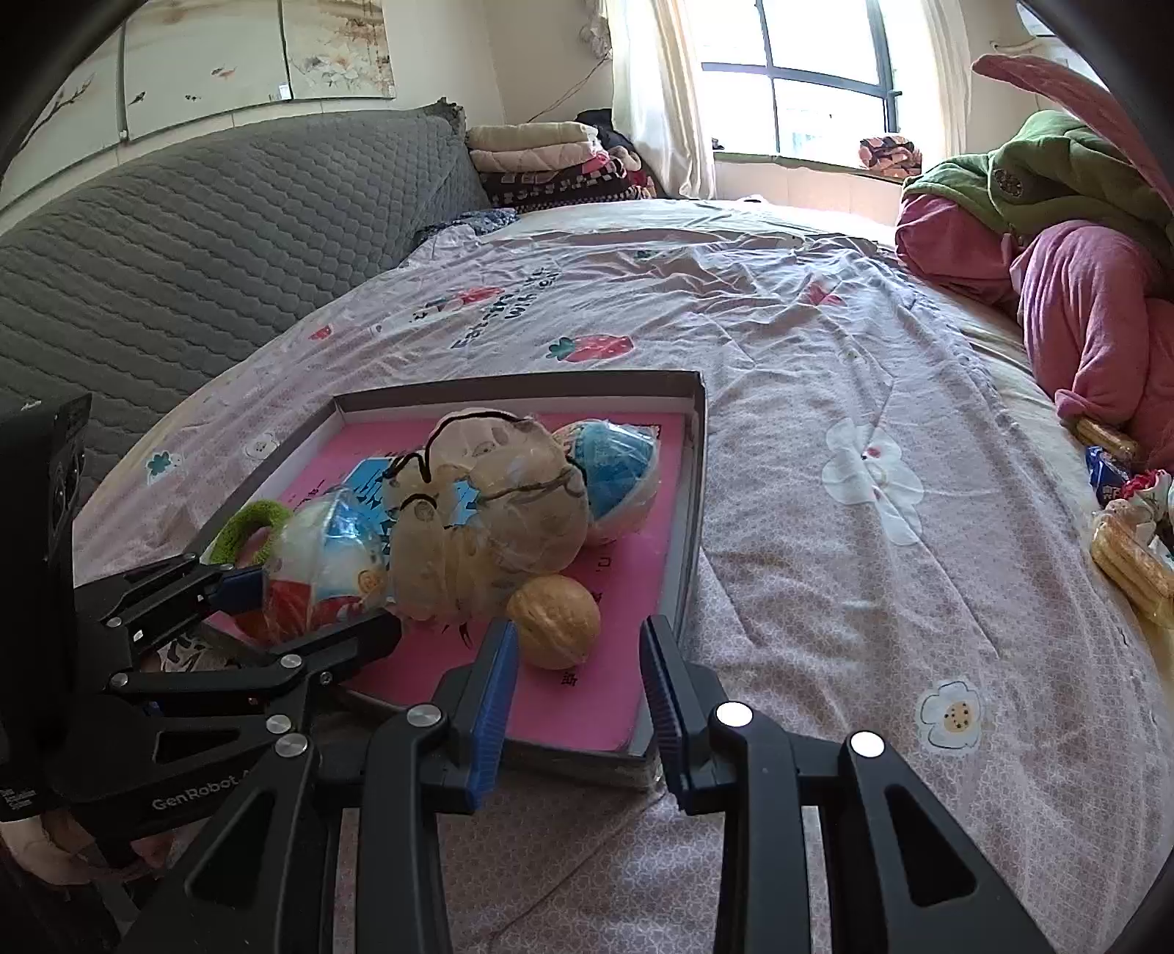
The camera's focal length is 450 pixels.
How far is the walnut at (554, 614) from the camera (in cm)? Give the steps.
Actual size ≈ 3.5 cm
Endpoints: (541, 577), (574, 672)
Size in pixels = √((574 - 541)² + (672 - 577)²) = 101 px
Distance = focal length · actual size / size in pixels = 450 · 3.5 / 101 = 15.6 cm
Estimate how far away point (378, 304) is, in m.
0.607
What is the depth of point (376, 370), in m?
0.418
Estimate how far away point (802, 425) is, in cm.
25.6
